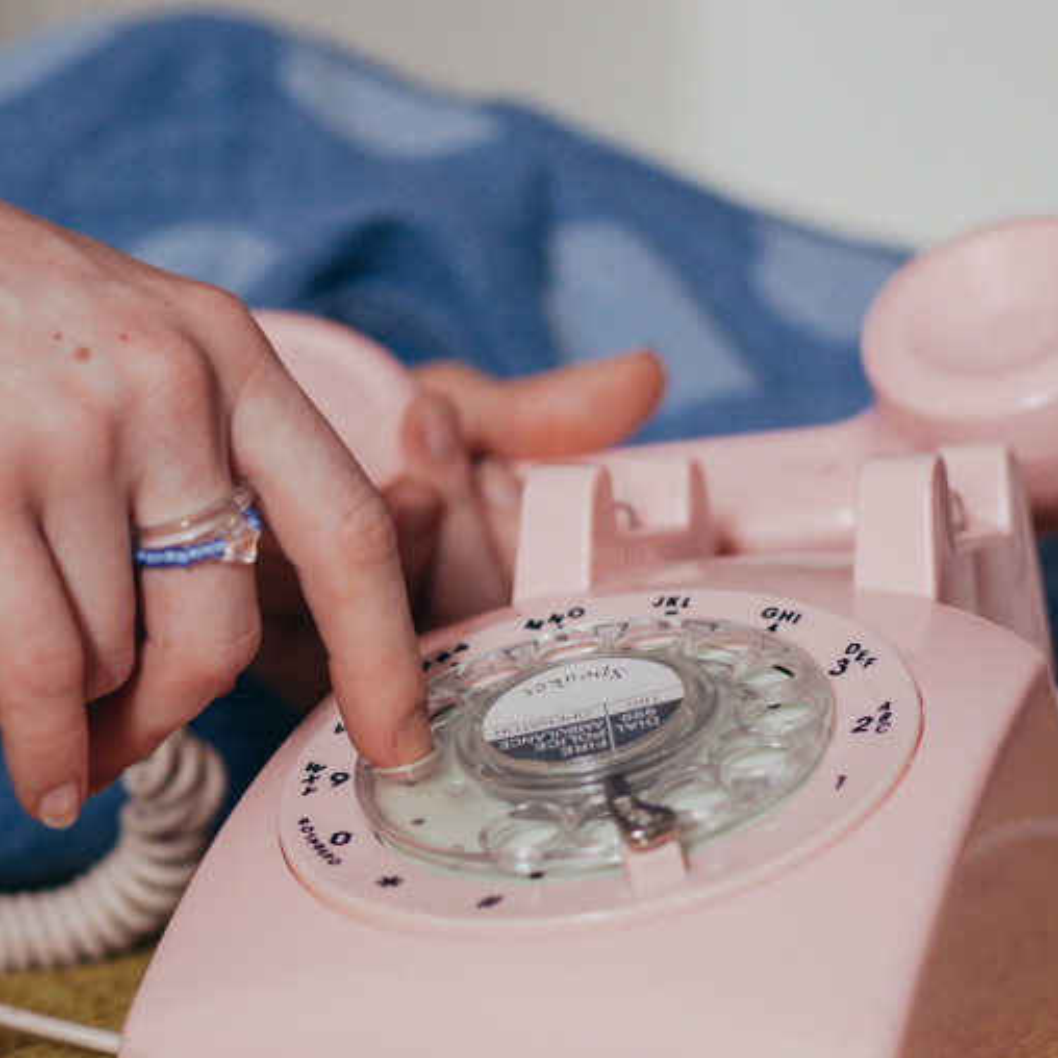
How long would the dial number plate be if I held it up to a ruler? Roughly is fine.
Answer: ~0.13 meters
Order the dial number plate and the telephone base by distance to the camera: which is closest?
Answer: The telephone base
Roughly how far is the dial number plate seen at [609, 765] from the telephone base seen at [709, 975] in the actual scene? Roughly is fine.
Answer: ~0.06 meters
